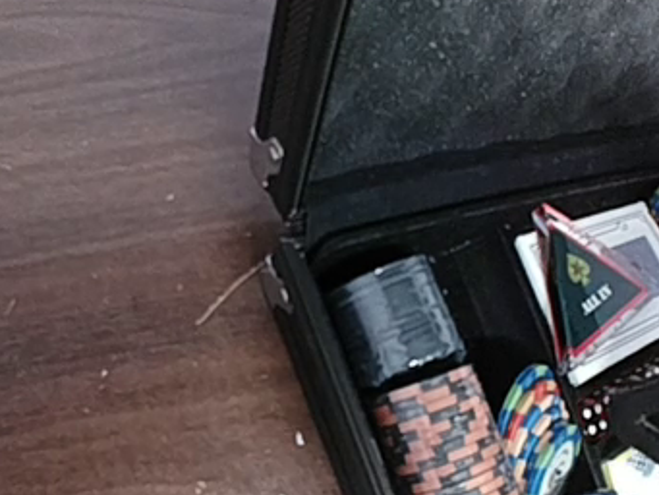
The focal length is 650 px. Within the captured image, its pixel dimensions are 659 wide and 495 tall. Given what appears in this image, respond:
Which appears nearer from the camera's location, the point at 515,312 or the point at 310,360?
the point at 310,360

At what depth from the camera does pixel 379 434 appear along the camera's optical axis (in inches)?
8.02

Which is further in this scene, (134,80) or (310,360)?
(134,80)

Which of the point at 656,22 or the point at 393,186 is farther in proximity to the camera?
the point at 656,22

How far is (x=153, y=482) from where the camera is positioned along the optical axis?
0.645ft

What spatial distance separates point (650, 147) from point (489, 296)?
12.7cm

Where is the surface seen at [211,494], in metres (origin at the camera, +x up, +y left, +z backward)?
(-0.081, 0.039, -0.202)

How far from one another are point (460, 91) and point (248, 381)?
0.126 metres

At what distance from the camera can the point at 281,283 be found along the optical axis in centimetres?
22.0

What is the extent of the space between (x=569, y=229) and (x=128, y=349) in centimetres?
18.1

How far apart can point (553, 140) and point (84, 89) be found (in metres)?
0.196

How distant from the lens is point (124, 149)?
238 mm

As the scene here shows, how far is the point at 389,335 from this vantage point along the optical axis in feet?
0.677

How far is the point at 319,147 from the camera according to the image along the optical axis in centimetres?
18.8

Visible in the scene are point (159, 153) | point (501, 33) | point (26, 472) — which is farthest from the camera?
point (159, 153)

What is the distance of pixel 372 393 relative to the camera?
20.6 centimetres

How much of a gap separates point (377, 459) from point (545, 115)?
6.14 inches

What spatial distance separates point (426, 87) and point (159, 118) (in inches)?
4.13

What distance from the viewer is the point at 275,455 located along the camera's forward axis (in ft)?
0.706

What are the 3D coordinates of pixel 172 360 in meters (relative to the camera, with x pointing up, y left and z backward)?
(-0.038, 0.053, -0.215)

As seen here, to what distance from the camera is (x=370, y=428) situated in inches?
8.12

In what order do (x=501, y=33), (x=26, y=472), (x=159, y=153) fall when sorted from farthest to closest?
(x=159, y=153) → (x=501, y=33) → (x=26, y=472)

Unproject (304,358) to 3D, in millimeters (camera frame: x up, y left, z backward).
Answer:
(-37, 8, -216)
